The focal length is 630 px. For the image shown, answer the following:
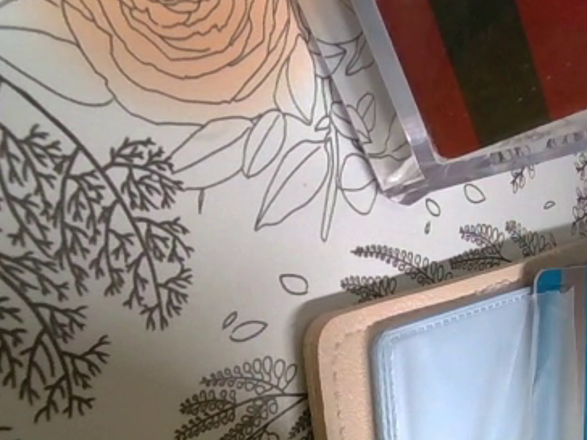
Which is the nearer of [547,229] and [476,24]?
[476,24]

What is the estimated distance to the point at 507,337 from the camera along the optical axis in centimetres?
11.7

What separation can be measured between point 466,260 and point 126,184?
7.0 centimetres

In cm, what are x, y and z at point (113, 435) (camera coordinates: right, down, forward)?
(-2.2, 2.6, 7.4)

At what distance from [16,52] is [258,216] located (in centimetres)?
3.6

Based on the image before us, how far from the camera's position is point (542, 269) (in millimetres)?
124

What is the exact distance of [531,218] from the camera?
0.444 ft

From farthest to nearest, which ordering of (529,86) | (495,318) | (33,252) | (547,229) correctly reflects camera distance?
1. (547,229)
2. (495,318)
3. (529,86)
4. (33,252)

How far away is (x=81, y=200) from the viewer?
0.240 feet

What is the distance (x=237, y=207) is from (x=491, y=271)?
2.28 inches

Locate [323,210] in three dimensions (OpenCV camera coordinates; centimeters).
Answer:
(0.5, -0.1, 9.7)

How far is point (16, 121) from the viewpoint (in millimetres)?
69

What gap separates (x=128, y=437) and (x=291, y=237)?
3.5 cm

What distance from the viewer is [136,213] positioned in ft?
0.254

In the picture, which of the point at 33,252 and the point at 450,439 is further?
the point at 450,439

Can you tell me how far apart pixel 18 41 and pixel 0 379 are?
36mm

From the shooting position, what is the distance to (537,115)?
0.305ft

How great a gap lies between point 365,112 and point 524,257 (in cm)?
5.6

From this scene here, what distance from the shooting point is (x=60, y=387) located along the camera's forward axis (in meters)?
0.071

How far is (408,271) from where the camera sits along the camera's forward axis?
10.9cm

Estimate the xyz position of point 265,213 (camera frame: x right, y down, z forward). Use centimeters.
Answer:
(-0.4, -0.1, 9.0)

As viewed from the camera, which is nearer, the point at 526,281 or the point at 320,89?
the point at 320,89

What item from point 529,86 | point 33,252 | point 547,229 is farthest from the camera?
point 547,229
